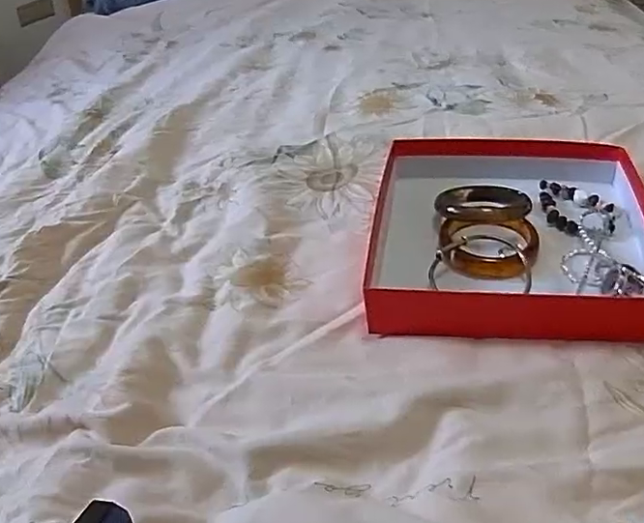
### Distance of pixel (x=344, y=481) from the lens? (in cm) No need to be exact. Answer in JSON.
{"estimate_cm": 29}

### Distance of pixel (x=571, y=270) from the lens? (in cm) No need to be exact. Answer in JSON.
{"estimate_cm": 40}

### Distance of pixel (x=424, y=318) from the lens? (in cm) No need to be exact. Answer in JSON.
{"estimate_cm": 36}

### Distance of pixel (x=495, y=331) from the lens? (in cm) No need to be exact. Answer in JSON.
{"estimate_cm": 35}

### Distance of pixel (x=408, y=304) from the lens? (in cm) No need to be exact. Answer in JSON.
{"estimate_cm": 36}

